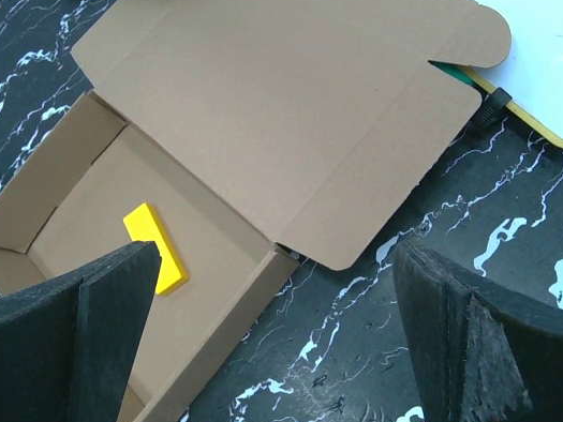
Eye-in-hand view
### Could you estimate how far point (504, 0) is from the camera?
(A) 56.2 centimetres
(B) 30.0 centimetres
B

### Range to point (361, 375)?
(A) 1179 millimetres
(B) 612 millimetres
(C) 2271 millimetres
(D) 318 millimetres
D

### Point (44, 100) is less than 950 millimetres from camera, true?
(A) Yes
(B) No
A

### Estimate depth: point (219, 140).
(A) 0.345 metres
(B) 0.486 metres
A

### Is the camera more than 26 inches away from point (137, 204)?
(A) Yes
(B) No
B

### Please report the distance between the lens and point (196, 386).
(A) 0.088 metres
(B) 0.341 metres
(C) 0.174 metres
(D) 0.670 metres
B

